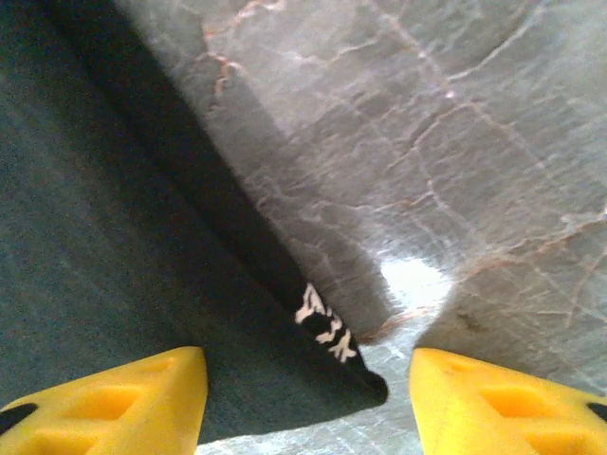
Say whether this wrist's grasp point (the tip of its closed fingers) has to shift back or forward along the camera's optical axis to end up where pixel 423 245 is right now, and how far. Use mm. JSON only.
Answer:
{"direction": "back", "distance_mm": 19}

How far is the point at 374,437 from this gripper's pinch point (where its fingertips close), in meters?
0.040

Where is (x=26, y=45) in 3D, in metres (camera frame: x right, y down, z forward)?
(-0.054, -0.034, 0.071)

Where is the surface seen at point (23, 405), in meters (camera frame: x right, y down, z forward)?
(-0.049, 0.031, 0.064)

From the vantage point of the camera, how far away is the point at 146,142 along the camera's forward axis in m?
0.081

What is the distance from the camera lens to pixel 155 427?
6.4 cm

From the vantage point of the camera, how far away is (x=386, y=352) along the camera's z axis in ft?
0.303

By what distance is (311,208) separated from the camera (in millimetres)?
79

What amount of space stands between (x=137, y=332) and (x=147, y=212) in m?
0.039

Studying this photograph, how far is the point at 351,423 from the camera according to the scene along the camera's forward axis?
0.366 ft

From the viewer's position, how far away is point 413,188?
0.227 feet

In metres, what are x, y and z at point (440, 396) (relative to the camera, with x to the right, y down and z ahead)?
(0.027, 0.034, 0.073)

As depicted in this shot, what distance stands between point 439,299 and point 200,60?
0.069 metres

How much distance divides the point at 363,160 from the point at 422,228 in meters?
0.018

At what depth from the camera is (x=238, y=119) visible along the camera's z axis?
0.074 meters

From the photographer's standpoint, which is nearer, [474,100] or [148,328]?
[474,100]

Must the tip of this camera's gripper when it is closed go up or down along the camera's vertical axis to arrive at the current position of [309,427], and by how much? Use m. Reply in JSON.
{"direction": "down", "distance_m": 0.031}

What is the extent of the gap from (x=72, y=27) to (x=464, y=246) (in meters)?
0.090

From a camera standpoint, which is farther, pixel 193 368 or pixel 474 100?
pixel 193 368

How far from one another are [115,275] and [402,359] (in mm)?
73

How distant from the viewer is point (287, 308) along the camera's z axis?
8.5 centimetres

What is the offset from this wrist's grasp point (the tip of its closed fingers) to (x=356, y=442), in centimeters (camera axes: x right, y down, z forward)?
(1.5, 3.3, 2.3)

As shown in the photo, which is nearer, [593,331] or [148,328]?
[593,331]

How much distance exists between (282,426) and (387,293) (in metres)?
0.048

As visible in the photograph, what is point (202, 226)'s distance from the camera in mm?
81
